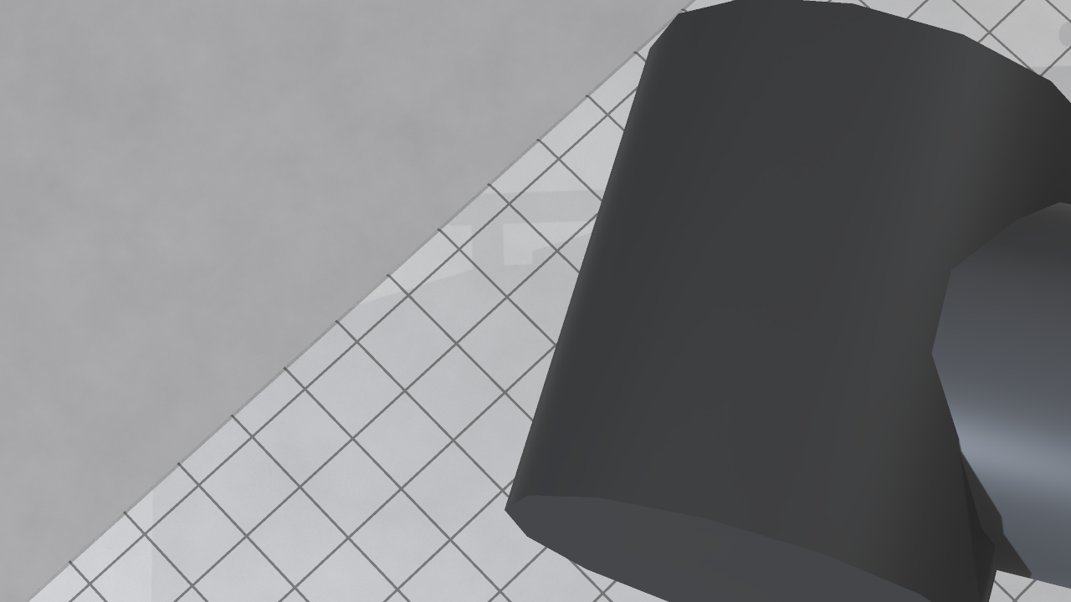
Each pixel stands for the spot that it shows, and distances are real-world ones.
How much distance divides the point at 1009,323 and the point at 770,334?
0.039 metres

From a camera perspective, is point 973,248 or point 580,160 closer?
point 973,248

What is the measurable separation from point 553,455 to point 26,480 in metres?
1.266

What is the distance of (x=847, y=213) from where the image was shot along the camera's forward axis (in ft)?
1.196

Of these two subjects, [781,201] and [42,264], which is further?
[42,264]

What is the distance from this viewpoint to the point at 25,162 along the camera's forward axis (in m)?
1.652

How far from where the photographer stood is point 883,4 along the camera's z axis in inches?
39.83

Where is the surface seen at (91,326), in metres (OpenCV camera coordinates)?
(-0.325, 0.019, 1.614)

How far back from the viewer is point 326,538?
37.00 inches

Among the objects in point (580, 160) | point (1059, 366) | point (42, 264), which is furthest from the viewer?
point (42, 264)

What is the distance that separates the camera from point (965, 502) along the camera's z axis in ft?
1.195

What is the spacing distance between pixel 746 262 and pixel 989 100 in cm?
5.1

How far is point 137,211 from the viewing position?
1640 mm

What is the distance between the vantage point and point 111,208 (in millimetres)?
1641

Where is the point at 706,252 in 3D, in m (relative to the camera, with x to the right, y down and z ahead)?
(0.029, -0.008, 0.368)

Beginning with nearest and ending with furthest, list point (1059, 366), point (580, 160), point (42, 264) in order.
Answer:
point (1059, 366) → point (580, 160) → point (42, 264)

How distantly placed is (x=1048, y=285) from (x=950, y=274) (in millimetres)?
16

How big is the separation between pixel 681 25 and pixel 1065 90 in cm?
64.0

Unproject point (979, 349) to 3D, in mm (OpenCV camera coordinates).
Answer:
(73, 8, 361)

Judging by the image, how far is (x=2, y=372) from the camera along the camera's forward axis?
1.604m

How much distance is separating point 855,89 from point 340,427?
60.6 centimetres

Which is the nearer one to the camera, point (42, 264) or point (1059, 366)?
point (1059, 366)

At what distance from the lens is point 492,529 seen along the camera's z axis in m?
0.941
